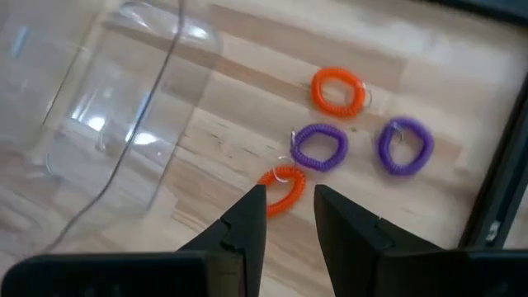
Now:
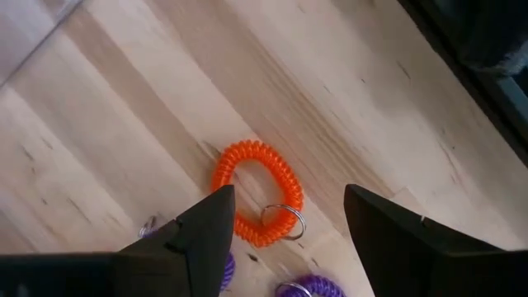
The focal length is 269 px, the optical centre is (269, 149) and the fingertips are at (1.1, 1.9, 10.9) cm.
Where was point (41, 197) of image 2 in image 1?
[228, 155]
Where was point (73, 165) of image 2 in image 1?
[240, 130]
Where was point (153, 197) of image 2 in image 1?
[286, 123]
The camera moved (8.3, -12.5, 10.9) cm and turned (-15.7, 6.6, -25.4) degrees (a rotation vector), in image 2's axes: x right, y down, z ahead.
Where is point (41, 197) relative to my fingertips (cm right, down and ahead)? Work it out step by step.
Same point in image 1: (228, 155)
Lens distortion: small
Without the rotation = (228, 155) rotated by (15.7, -6.6, 25.4) degrees = (212, 55)
Parallax in x = 212 - 41 = 171 px
Pixels from centre = 212 - 269 = -57 px
Depth = (focal length × move right - pixels from centre × move ahead) / parallax = (269 × 8.3 - (-57) × 10.9) / 171 = (2232.7 - (-621.3)) / 171 = 2854 / 171 = 16.7 cm
Right of the camera ≈ -14.4 cm
Down from the camera ≈ 3.0 cm
From the fingertips = (right, down, depth) - fingertips = (-14.4, 3.0, 16.7) - (1.1, 1.9, 10.9) = (-15.5, 1.1, 5.8) cm
If I closed now, would that point be between the fingertips? no
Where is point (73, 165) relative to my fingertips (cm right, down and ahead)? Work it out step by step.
Same point in image 1: (240, 130)
Lens distortion: small
Without the rotation = (240, 130) rotated by (15.7, -6.6, 25.4) degrees = (235, 35)
Parallax in x = 235 - 73 = 162 px
Pixels from centre = 235 - 269 = -34 px
Depth = (focal length × move right - pixels from centre × move ahead) / parallax = (269 × 8.3 - (-34) × 10.9) / 162 = (2232.7 - (-370.6)) / 162 = 2603.3 / 162 = 16.1 cm
Right of the camera ≈ -11.9 cm
Down from the camera ≈ 0.9 cm
From the fingertips = (right, down, depth) - fingertips = (-11.9, 0.9, 16.1) - (1.1, 1.9, 10.9) = (-13.0, -1.0, 5.2) cm
If I closed now, would that point be between the fingertips? no
